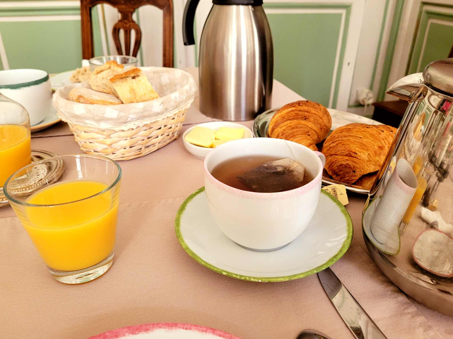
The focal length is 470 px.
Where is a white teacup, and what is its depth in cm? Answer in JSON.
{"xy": [263, 207], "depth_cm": 36.4}
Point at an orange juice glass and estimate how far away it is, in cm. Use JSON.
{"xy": [70, 214], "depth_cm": 37.2}
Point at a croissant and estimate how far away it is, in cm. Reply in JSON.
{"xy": [357, 150], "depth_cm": 51.0}
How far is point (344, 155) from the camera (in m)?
0.514
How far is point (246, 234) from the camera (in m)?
0.381
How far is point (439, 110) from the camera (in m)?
0.336
